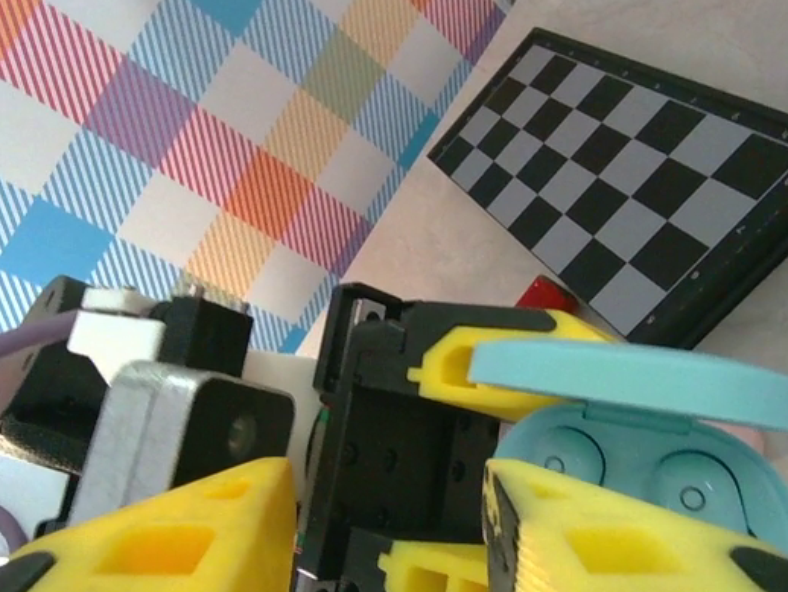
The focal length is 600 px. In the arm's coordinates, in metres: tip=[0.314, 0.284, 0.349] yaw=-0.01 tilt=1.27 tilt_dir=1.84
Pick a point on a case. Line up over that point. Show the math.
Case: pixel (660, 466)
Going straight down, the gripper lands: below the picture
Gap right in the picture ≈ 0.024 m
Gap up in the picture ≈ 0.012 m
Picture right, in the arm's axes = (cos(yaw), sin(yaw)) = (cos(-0.01), sin(-0.01)) = (1.000, -0.010)
Picture up, in the arm's axes = (-sin(yaw), cos(yaw)) = (0.010, 1.000)
Move = gap right × picture right + gap up × picture up = 0.024 × (1.000, -0.010) + 0.012 × (0.010, 1.000) = (0.024, 0.012) m
Goal = tip + move = (0.314, 0.284) + (0.024, 0.012) = (0.338, 0.296) m
Length of the move = √(0.024² + 0.012²) = 0.027 m
Lined up before the move (within 0.02 m)? 0.027 ≥ 0.02, so no
